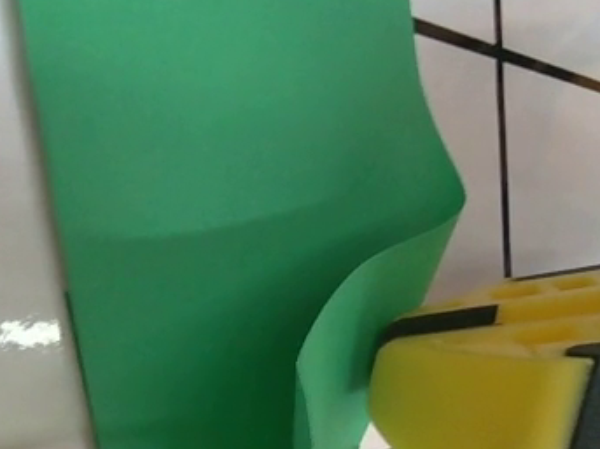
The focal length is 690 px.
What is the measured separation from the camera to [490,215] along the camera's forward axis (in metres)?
0.18

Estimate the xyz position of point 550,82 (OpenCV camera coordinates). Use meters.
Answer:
(0.075, -0.042, 0.209)

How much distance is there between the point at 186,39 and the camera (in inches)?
4.83

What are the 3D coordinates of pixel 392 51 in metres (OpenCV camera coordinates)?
(0.021, -0.039, 0.159)

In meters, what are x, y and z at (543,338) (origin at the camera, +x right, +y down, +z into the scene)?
(0.039, 0.018, 0.110)

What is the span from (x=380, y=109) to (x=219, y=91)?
44mm

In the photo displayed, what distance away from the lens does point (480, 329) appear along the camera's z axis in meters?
0.12

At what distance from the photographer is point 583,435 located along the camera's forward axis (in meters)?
0.09

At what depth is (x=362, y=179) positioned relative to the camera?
15.0 cm

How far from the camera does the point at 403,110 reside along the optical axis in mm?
161

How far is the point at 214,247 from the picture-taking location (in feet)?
0.41

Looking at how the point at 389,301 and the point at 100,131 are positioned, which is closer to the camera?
the point at 100,131

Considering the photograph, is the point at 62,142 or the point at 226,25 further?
the point at 226,25

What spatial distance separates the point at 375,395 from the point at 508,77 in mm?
111

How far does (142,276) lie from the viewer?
0.374 feet

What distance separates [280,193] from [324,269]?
19mm

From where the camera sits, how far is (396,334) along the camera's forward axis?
0.431ft

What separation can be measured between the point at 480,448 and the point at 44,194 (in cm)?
7.5
